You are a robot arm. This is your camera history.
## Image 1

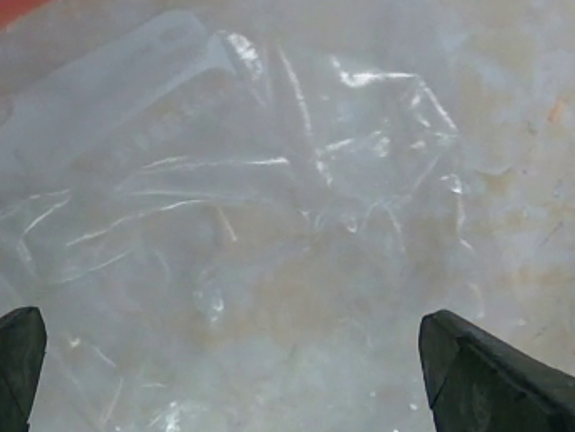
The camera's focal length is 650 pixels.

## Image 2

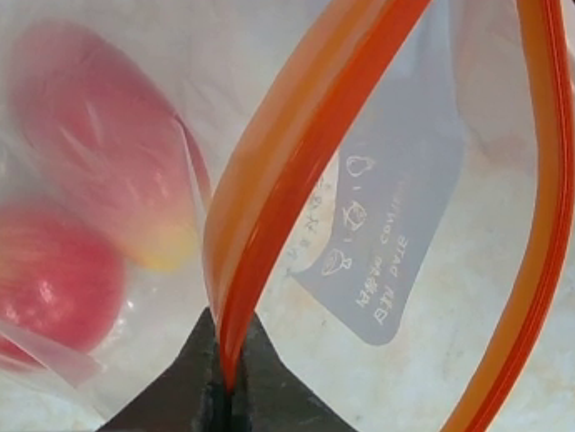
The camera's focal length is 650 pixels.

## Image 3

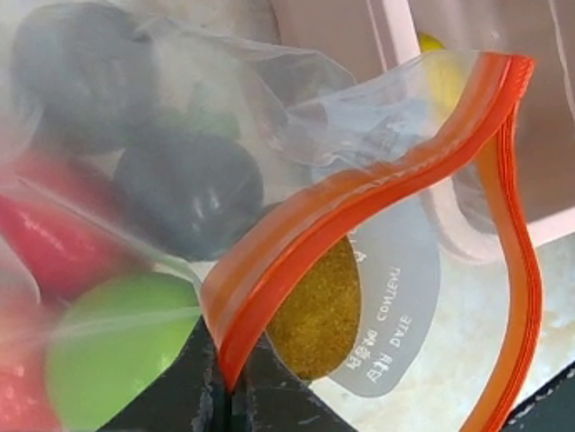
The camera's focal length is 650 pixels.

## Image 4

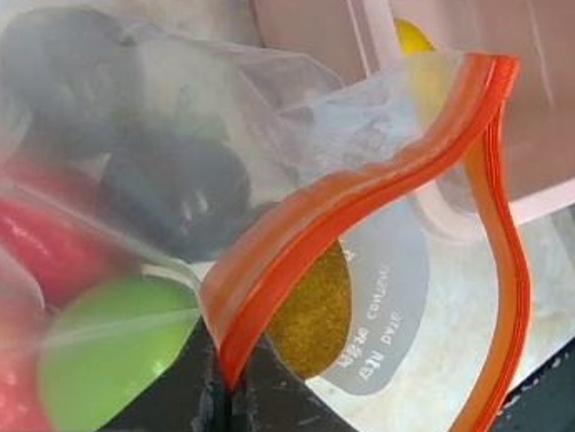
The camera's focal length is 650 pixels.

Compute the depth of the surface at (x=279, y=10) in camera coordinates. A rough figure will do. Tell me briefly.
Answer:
Maybe 36 cm.
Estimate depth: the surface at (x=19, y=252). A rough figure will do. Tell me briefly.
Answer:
Estimated at 29 cm.
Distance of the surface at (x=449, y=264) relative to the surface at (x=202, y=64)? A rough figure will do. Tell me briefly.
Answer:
Straight line: 22 cm.
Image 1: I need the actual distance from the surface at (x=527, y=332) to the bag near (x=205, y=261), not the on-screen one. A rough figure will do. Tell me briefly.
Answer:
Somewhere around 19 cm.
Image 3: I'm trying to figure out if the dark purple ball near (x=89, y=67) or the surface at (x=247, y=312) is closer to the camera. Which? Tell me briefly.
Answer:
The surface at (x=247, y=312), by the look of it.
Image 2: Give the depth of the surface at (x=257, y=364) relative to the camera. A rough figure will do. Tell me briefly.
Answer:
Approximately 11 cm.
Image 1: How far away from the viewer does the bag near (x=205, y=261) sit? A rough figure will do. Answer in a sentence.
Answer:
It's 31 cm away.
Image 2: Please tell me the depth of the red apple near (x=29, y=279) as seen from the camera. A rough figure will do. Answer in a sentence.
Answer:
The depth is 29 cm.
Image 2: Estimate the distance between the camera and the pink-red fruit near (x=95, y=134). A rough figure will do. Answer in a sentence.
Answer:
That's 32 cm.
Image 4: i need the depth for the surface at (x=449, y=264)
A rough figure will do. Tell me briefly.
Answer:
Maybe 46 cm.
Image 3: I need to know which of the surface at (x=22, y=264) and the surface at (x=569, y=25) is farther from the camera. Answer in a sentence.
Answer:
That's the surface at (x=569, y=25).
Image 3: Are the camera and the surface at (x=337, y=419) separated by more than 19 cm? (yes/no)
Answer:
no
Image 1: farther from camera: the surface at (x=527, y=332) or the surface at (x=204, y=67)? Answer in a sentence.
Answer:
The surface at (x=527, y=332) is further away.
